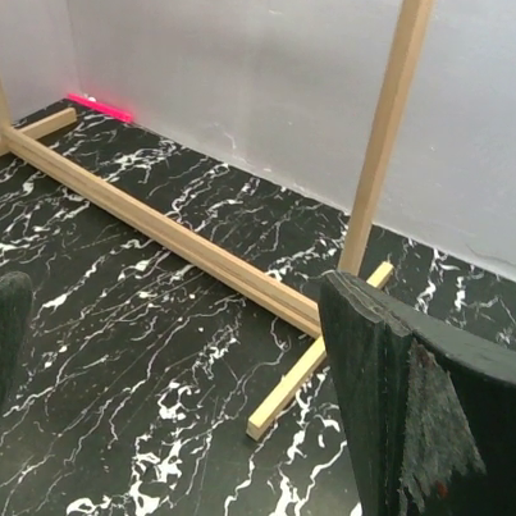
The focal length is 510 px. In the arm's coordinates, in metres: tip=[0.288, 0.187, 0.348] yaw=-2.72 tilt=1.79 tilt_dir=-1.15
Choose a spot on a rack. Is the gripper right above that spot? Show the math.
Rack: at (392, 104)
Where the gripper would land: below the picture
Gap right in the picture: about 0.142 m
Gap up in the picture: about 0.210 m
Picture right, in the arm's axes = (cos(yaw), sin(yaw)) = (cos(-2.72), sin(-2.72)) = (-0.912, -0.409)
Picture up, in the arm's axes = (-sin(yaw), cos(yaw)) = (0.409, -0.912)
Move = gap right * picture right + gap up * picture up = 0.142 * (-0.912, -0.409) + 0.210 * (0.409, -0.912) = (-0.044, -0.250) m
Goal = tip + move = (0.288, 0.187) + (-0.044, -0.250) = (0.244, -0.063) m
Distance to move = sqrt((-0.044)^2 + (-0.250)^2) = 0.254 m
Lined up (within 0.02 m)? 0.254 >= 0.02, so no
